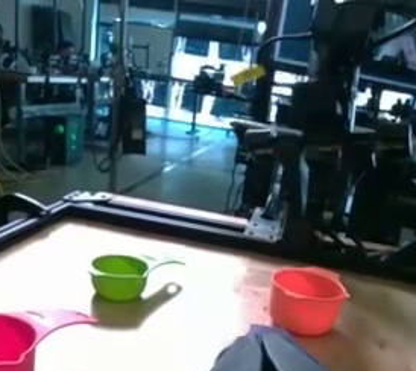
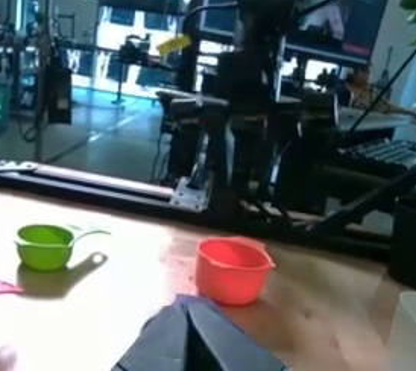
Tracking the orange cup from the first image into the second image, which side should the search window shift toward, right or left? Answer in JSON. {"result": "left"}
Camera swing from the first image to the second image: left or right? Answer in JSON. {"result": "right"}
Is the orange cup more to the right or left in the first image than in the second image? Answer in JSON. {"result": "right"}
